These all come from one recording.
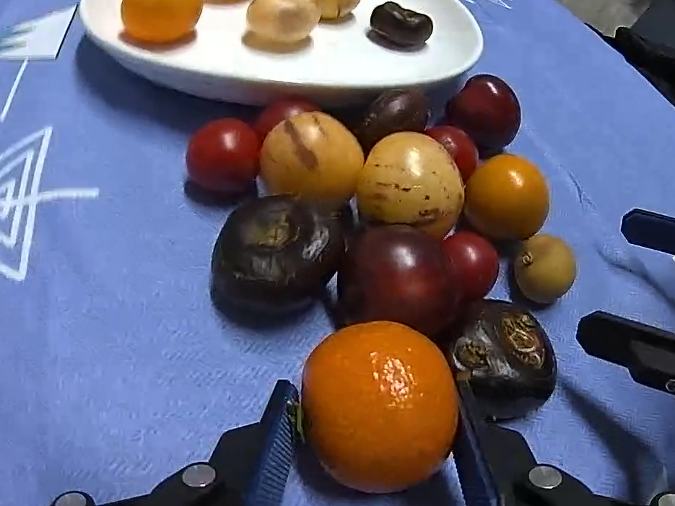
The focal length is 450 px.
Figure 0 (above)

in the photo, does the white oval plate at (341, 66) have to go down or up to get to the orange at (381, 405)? down
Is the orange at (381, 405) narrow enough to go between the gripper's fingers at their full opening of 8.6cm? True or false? true
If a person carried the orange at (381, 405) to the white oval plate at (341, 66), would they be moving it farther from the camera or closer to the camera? farther
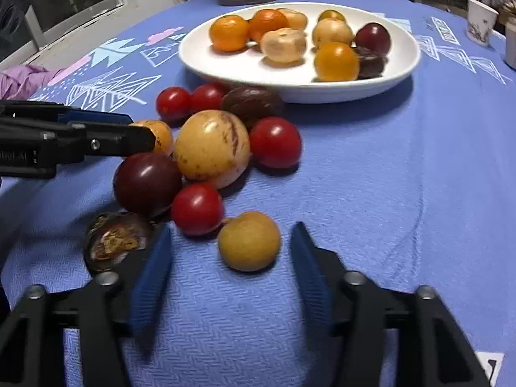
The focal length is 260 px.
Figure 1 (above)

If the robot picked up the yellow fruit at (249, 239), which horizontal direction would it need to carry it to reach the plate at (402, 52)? right
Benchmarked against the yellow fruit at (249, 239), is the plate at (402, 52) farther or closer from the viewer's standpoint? farther
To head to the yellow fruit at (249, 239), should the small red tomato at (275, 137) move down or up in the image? down
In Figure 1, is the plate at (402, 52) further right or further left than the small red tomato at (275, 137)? right
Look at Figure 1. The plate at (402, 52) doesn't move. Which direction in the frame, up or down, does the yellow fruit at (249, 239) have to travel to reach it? up
